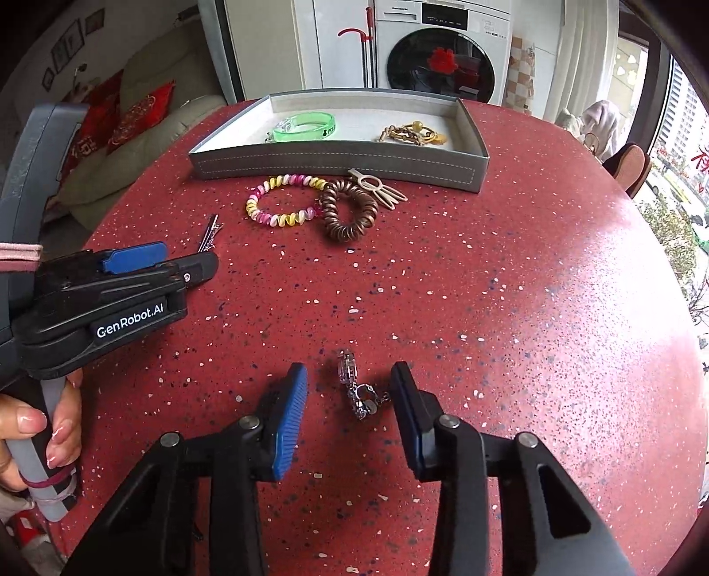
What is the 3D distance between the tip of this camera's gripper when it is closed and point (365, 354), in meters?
0.02

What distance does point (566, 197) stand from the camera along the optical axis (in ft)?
0.68

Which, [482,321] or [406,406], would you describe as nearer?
[406,406]

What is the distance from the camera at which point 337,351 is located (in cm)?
13.9

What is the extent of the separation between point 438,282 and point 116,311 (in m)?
0.17

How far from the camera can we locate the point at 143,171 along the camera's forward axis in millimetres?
738

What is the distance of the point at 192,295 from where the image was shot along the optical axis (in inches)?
6.52

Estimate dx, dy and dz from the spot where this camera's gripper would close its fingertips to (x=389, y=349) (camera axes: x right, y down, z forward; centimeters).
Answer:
(2.1, -1.3, 0.9)

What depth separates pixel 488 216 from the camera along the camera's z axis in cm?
18.9

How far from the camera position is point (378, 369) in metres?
0.13

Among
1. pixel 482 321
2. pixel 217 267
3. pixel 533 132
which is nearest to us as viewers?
pixel 482 321

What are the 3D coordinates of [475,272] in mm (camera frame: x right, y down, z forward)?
(82, -20, 160)

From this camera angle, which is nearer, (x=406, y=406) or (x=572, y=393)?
(x=406, y=406)

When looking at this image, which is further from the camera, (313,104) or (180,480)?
(313,104)

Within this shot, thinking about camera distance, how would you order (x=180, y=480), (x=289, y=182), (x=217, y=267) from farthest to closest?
(x=289, y=182) → (x=217, y=267) → (x=180, y=480)

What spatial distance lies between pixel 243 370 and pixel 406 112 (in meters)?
0.39

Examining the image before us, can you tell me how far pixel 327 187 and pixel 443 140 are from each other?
16.1cm

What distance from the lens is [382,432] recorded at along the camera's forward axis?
0.12m

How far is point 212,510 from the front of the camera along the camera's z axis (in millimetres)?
42

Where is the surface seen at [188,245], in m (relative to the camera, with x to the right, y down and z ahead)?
(-0.130, -0.047, 0.194)

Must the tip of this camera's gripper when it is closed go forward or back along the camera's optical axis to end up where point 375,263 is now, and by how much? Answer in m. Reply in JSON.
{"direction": "forward", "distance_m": 0.039}

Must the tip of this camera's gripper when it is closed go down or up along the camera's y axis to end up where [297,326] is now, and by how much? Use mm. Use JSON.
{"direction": "up", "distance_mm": 24}

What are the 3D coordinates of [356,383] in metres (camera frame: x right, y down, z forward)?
(0.005, 0.039, 0.127)

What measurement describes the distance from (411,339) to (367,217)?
78 millimetres

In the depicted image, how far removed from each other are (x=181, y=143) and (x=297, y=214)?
0.37 metres

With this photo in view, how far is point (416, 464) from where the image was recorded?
0.217 ft

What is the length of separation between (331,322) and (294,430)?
71 mm
